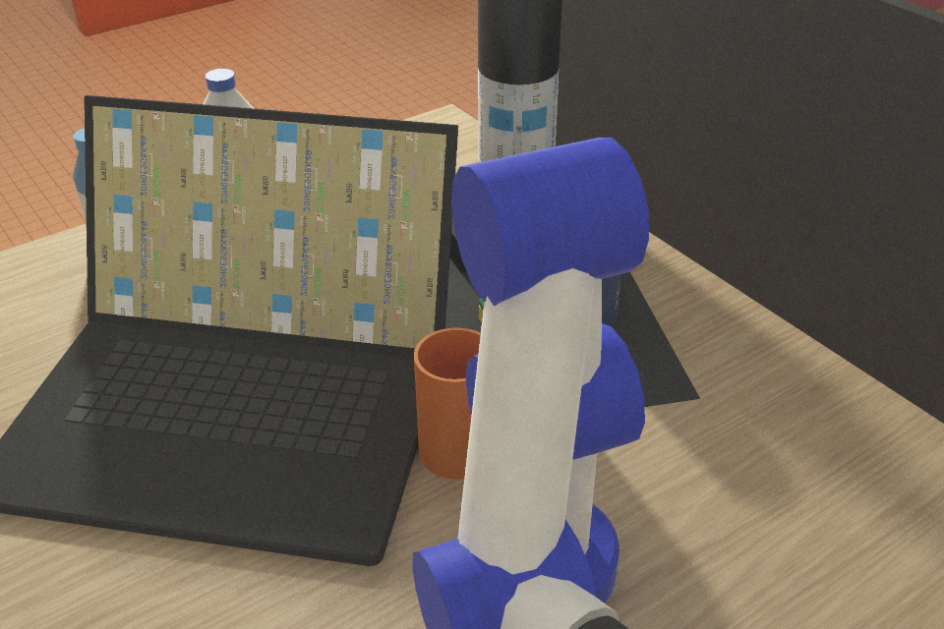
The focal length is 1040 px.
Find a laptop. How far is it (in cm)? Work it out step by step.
Pixel: (244, 329)
Endpoints: (200, 540), (262, 110)
Size in pixels = sqrt((262 - 200)**2 + (540 - 110)**2) = 434 px
True size ~ 38.7 cm
Depth = focal length * true size / size in pixels = 1040 * 38.7 / 434 = 92.7 cm
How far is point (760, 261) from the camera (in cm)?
128.4
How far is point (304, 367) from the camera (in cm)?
96.3
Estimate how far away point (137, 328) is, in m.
1.01
